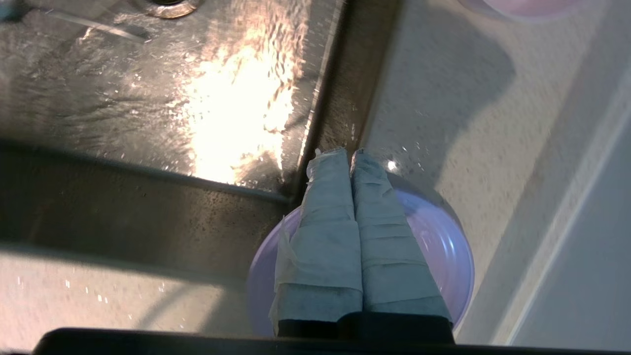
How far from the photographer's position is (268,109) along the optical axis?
46.7cm

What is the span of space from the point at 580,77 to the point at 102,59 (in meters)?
0.542

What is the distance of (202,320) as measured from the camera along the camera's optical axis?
0.299 m

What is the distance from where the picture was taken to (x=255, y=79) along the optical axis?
1.493 ft

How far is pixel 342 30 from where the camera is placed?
42.4cm

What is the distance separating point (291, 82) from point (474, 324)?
0.371m

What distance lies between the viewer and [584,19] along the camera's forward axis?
252 mm

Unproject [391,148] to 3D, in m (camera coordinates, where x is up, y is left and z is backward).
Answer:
(0.025, -0.064, -0.271)

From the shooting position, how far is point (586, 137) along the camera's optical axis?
256mm

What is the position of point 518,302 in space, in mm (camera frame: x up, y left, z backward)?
(-110, -179, -277)

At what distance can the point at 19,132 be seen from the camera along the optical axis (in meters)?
0.435

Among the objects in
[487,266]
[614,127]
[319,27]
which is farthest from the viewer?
[319,27]

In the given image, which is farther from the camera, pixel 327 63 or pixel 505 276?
pixel 327 63

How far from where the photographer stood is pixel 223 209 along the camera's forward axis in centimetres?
44.2

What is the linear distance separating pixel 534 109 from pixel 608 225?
0.357 feet

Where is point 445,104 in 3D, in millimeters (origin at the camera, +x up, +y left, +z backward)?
(61, -109, -265)

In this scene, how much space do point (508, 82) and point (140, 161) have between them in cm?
46.9

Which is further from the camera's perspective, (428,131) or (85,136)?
(85,136)

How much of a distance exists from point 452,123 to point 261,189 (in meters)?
0.306

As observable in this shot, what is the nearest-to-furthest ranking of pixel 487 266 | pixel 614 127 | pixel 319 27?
pixel 614 127, pixel 487 266, pixel 319 27

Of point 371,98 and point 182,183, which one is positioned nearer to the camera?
point 371,98

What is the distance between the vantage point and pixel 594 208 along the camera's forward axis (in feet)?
0.841

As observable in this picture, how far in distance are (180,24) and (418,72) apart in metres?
0.340
